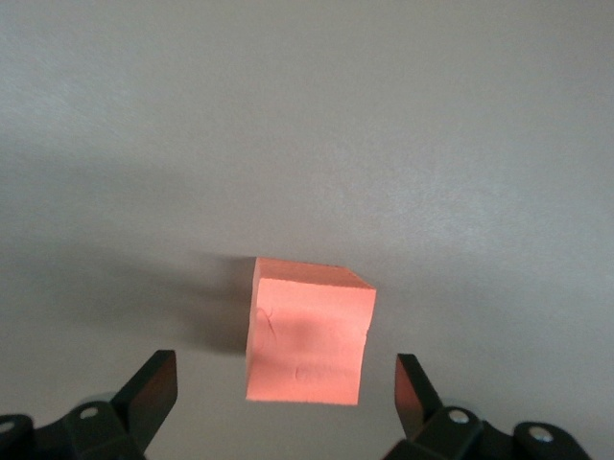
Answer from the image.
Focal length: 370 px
Compared with the fingertips, the orange block @ (309,332) sits off to the side by 1.0 cm right.
To aim directly at the orange block @ (309,332), the end effector must shift, in its own camera frame, up.
The fingertips would draw even with the orange block @ (309,332) after a forward move of 1.7 cm.
